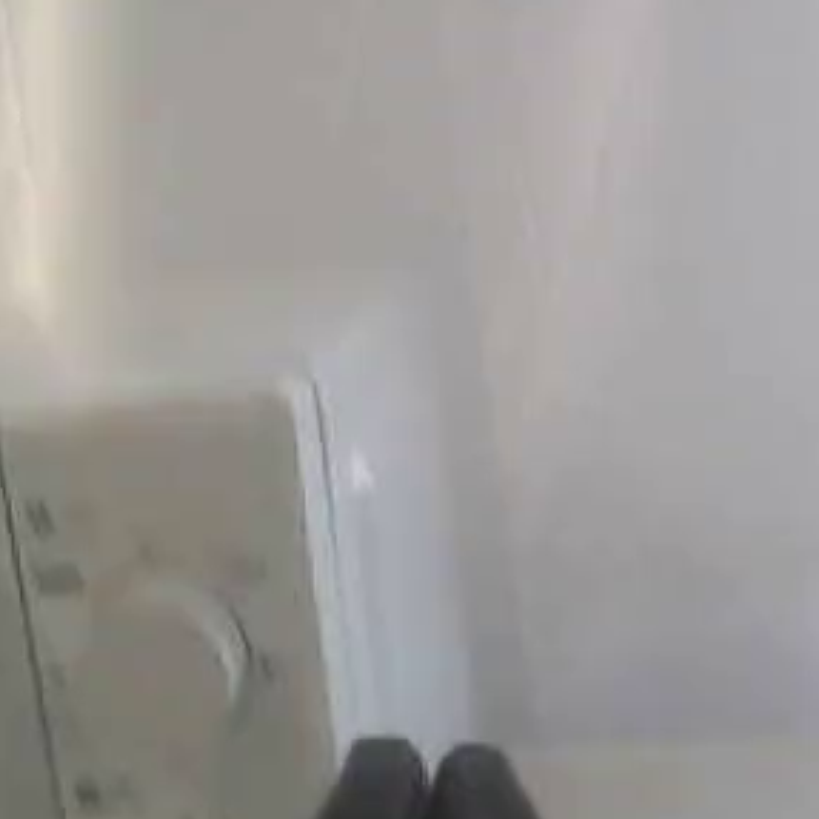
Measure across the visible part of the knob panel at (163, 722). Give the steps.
True size ≈ 7.7 cm
Edge pixels: (51, 736), (328, 703)
Apparent size = √((328 - 51)² + (736 - 703)²) = 279 px
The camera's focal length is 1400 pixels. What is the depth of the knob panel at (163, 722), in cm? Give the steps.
Distance = focal length × true size / apparent size = 1400 × 7.7 / 279 = 38.6 cm
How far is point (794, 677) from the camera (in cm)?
82.3
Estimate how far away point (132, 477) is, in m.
0.366
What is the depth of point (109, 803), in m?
0.394
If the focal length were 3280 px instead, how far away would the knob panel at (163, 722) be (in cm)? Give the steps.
Distance = focal length × true size / apparent size = 3280 × 7.7 / 279 = 90.5 cm
